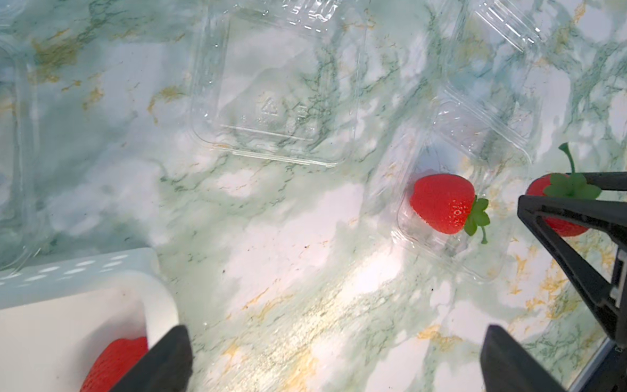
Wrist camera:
From where this photo was taken, how far away is the white basket seen at (23, 279)?
Answer: approximately 20.0 cm
Find out if the surface at (128, 248) is farther than 10 cm from the camera
Answer: yes
How far does the camera sit from the marbled bench seen at (288, 262)?
Answer: approximately 24.6 cm
How far off is the surface at (209, 357) from whoever took this picture?
Answer: approximately 23.5 cm
Tell me if the surface at (399, 380) is farther away than the surface at (297, 77).
Answer: yes
Can you tell how far the surface at (463, 388) is from the camera?
Answer: approximately 29.8 cm
Depth estimate for the surface at (423, 203), please.
Answer: approximately 25.8 cm
Can you measure the surface at (128, 248) to the surface at (463, 388)?
Answer: approximately 26.4 cm
